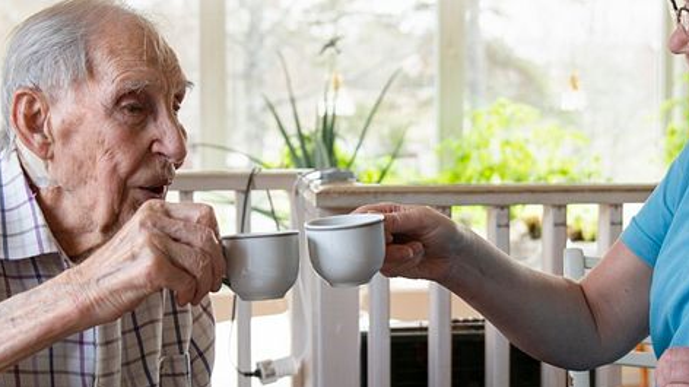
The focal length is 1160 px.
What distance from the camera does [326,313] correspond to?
2.28 metres

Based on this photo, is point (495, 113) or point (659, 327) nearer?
point (659, 327)

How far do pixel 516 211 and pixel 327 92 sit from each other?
1.29 m

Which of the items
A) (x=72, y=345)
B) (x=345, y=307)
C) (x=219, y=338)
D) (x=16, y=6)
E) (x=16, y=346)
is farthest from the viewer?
(x=16, y=6)

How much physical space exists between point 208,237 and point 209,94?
18.0ft

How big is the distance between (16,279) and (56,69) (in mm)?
267

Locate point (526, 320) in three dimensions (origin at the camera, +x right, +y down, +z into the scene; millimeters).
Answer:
(248, 173, 1578)

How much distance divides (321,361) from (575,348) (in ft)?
2.63

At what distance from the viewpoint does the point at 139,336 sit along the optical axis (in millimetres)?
1572

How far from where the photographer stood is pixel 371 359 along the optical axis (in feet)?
7.78

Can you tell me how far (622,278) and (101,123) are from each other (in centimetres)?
72

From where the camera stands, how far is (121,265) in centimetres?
120

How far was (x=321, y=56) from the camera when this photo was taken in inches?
262

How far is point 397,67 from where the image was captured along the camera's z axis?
677 centimetres

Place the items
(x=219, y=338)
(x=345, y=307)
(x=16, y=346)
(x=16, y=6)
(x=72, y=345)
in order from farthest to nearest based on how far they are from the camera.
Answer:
(x=16, y=6) > (x=219, y=338) > (x=345, y=307) > (x=72, y=345) > (x=16, y=346)

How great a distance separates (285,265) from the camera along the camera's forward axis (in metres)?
1.25

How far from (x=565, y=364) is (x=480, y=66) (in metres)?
5.35

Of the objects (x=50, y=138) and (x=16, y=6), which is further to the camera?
(x=16, y=6)

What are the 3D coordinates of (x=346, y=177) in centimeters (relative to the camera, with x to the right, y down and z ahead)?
(0, -3, 232)

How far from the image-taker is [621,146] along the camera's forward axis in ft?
22.8

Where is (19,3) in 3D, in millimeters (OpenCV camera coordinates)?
(-1783, -1045, 6485)

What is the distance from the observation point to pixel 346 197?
2.14 m

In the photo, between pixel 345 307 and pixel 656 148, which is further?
pixel 656 148
